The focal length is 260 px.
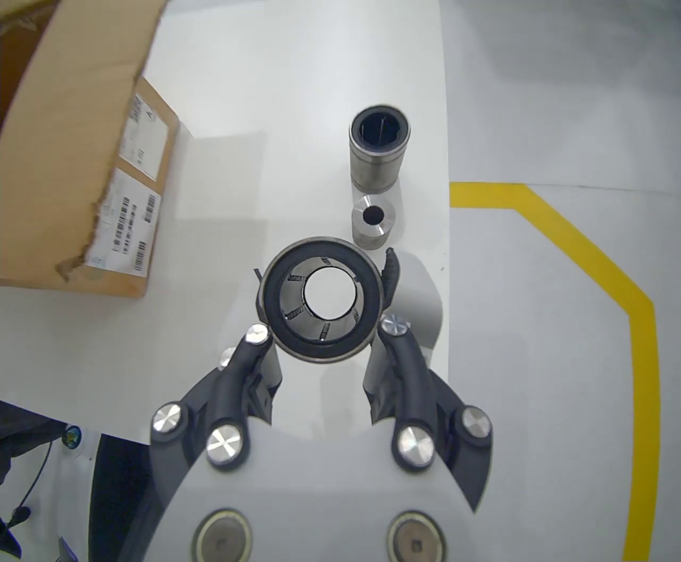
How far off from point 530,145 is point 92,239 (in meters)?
1.225

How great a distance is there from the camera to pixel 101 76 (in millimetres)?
130

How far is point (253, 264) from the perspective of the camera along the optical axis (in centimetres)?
27.5

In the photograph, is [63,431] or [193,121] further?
[63,431]

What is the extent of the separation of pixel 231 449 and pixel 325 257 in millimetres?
75

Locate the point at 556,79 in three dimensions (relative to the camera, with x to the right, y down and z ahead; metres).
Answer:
(0.949, -0.804, 0.938)

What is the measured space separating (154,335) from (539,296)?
3.280 feet

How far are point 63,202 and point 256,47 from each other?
1.116 ft

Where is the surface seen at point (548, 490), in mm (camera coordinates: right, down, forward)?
(658, 654, 668)

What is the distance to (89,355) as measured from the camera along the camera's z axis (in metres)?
0.281

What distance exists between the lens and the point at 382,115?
0.212 m

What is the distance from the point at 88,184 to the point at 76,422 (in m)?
0.315

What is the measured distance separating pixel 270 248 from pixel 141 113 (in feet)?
0.643

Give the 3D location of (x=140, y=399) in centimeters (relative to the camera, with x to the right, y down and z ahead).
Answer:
(-20.5, 13.8, 26.5)

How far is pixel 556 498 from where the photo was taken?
66.0cm

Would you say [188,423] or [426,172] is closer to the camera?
[188,423]

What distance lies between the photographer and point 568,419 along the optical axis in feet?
2.296

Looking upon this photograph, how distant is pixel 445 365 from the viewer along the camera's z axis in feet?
0.765

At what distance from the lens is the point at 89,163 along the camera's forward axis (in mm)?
121

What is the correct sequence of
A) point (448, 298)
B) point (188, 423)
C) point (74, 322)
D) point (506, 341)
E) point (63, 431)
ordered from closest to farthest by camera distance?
1. point (188, 423)
2. point (448, 298)
3. point (74, 322)
4. point (63, 431)
5. point (506, 341)

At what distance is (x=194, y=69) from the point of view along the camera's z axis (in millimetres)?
333

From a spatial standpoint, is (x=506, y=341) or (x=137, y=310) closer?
(x=137, y=310)

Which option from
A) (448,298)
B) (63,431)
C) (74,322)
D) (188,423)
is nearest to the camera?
(188,423)
